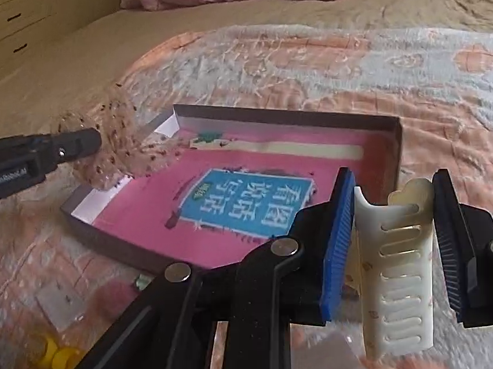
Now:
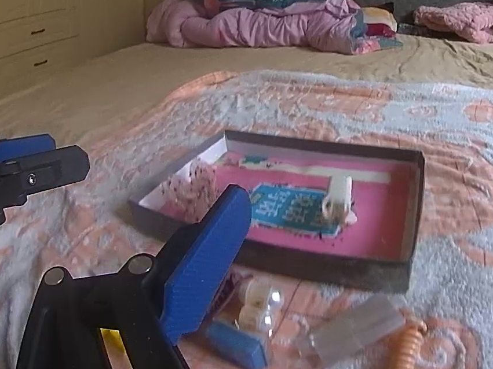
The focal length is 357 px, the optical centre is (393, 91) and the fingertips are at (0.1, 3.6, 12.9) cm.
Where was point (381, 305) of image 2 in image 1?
[339, 349]
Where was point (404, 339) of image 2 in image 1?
out of view
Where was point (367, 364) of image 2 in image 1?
out of view
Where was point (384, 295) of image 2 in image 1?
[347, 331]
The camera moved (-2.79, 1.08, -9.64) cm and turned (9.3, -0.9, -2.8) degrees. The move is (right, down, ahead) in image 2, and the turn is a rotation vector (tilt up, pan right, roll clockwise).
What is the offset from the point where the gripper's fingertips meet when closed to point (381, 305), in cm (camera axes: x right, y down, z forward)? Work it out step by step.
Same point in image 1: (339, 349)
Lens distortion: too large to triangulate
Depth ≈ 23.5 cm
Right of the camera ≈ -0.9 cm
Down from the camera ≈ 16.2 cm
From the fingertips = (right, down, depth) - fingertips = (-0.9, 16.2, 23.5) - (0.1, 3.6, 12.9) = (-1.0, 12.6, 10.6) cm
Between the fingers? no
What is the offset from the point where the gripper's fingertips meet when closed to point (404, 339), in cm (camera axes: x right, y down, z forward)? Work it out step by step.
Same point in image 1: out of view, so can't triangulate
Depth ≈ 21.1 cm
Right of the camera ≈ 0.8 cm
Down from the camera ≈ 17.9 cm
From the fingertips = (right, down, depth) - fingertips = (0.8, 17.9, 21.1) - (0.1, 3.6, 12.9) = (0.7, 14.3, 8.2) cm
Between the fingers? no
